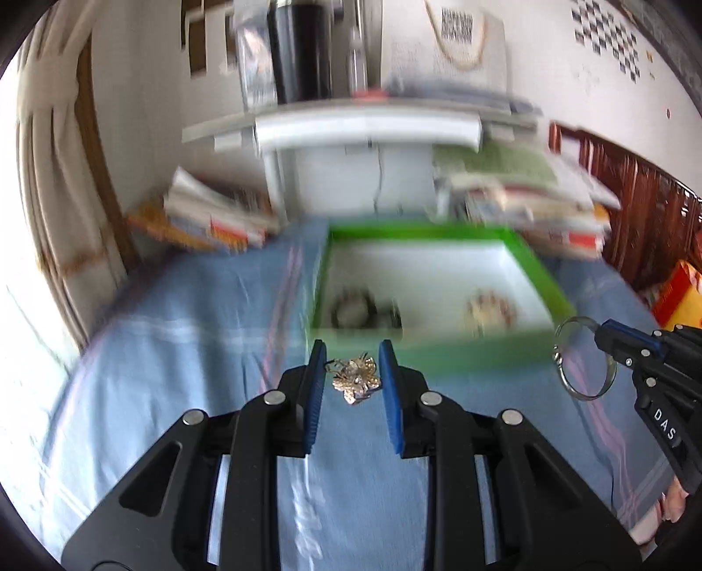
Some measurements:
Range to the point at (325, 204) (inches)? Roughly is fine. Its depth is about 24 inches.
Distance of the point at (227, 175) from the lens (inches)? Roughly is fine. The camera is 21 inches from the point at (227, 175).
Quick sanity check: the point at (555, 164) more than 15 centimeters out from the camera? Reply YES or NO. YES.
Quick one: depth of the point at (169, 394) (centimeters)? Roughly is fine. It's about 25 centimeters away.
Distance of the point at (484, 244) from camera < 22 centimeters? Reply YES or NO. NO.
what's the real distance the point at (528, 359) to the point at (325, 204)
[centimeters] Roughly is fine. 51 centimeters
